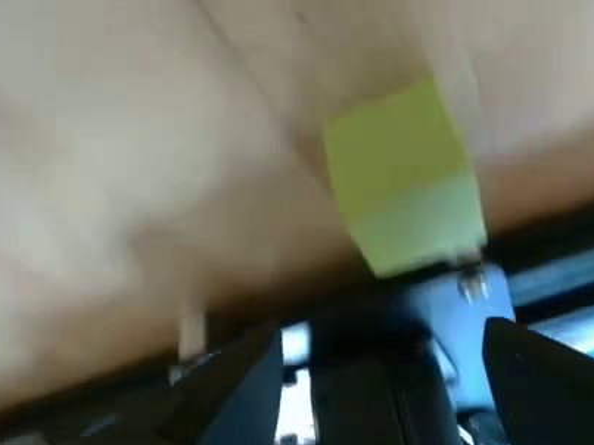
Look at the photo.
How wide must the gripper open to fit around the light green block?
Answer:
around 0.029 m
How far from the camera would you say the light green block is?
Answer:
around 0.102 m
